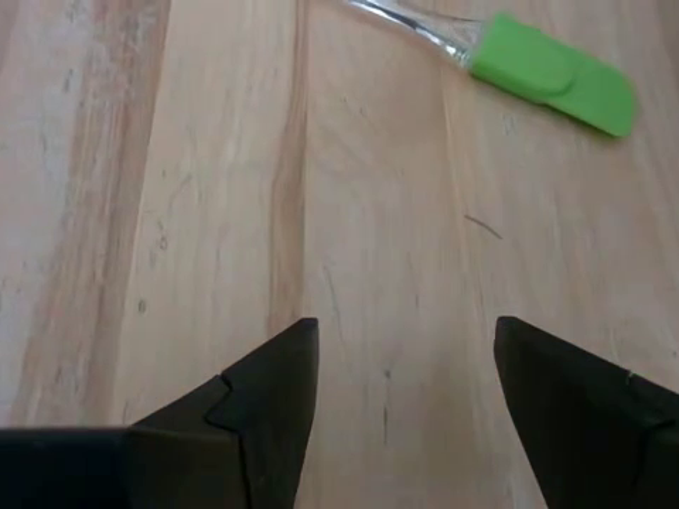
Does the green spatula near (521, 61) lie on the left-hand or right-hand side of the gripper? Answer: right
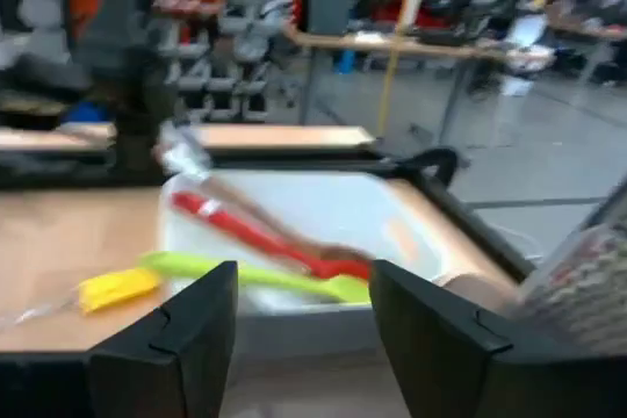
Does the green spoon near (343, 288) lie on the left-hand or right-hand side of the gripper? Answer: right
